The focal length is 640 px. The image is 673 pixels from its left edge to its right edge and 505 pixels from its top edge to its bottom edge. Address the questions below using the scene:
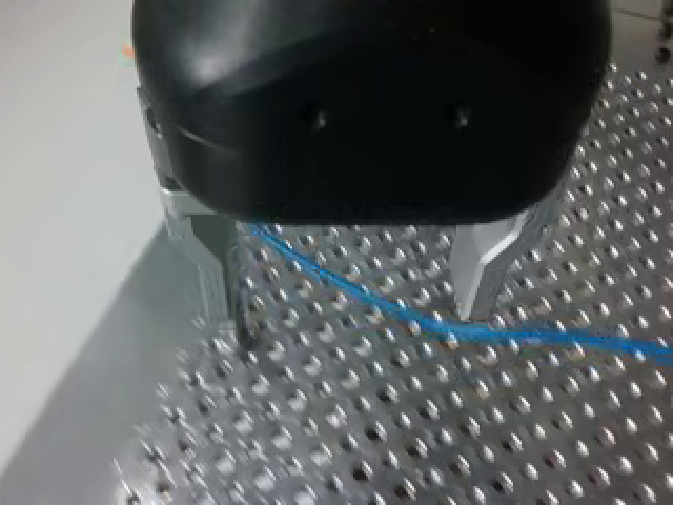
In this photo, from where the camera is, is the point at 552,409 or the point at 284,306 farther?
the point at 284,306

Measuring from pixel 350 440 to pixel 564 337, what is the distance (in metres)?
0.12

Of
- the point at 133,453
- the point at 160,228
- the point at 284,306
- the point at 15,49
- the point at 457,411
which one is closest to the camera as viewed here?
the point at 133,453

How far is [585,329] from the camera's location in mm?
340

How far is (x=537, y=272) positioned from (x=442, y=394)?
9.4 centimetres

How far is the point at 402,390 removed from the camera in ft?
1.03

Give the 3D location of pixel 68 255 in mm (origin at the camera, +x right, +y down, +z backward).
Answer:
(-150, 2, -350)

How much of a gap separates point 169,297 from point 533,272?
19.9 centimetres

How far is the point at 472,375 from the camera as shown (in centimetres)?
32.2

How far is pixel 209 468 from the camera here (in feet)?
0.94

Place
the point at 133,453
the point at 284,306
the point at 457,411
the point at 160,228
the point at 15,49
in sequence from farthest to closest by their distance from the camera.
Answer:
1. the point at 15,49
2. the point at 160,228
3. the point at 284,306
4. the point at 457,411
5. the point at 133,453

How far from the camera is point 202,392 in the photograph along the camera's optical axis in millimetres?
308

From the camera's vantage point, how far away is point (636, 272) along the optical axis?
1.191 ft

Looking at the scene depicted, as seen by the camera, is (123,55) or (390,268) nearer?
(390,268)

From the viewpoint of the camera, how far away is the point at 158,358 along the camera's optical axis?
31.7 cm

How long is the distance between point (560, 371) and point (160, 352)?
20.1 centimetres

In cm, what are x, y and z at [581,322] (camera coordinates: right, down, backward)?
(12.9, 3.7, -34.5)

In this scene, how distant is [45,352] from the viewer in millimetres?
316

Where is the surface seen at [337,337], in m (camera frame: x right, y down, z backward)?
(0.001, 0.044, -0.329)

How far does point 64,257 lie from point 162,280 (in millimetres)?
59

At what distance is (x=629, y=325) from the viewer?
0.34 metres

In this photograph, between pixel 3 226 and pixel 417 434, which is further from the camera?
pixel 3 226

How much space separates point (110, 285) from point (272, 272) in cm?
8.8
